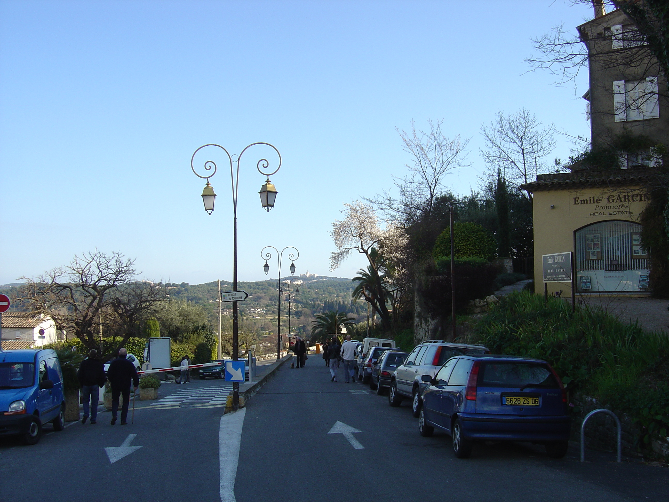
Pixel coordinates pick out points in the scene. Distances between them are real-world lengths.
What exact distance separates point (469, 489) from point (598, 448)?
13.3 feet

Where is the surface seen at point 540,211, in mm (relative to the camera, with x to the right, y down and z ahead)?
(8563, -1635, 23156)

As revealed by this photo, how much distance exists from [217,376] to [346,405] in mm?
25462

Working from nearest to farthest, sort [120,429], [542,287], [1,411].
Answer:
1. [1,411]
2. [120,429]
3. [542,287]

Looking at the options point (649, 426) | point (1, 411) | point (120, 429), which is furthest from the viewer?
point (120, 429)

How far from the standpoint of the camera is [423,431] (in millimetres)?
10281

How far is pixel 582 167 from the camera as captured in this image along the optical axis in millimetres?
25141

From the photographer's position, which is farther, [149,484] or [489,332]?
[489,332]

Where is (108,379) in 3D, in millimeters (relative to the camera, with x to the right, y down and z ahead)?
(-5081, 2889, 12516)

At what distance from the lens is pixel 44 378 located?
11180 mm

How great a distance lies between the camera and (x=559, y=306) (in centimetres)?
1546

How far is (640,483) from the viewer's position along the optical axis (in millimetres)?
6879

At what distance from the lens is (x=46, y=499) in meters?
6.39

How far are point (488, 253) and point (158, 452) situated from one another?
19977 millimetres

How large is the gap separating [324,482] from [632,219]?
19.0 meters

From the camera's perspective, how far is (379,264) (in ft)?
147

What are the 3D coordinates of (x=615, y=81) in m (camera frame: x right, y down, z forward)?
(12.68, -7.62, 25.12)

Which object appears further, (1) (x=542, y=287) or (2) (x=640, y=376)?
(1) (x=542, y=287)

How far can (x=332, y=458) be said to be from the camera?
826 cm

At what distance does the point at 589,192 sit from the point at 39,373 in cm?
2010

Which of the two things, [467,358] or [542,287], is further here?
[542,287]

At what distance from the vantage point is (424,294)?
26.5 metres

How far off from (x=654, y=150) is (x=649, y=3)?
9533mm
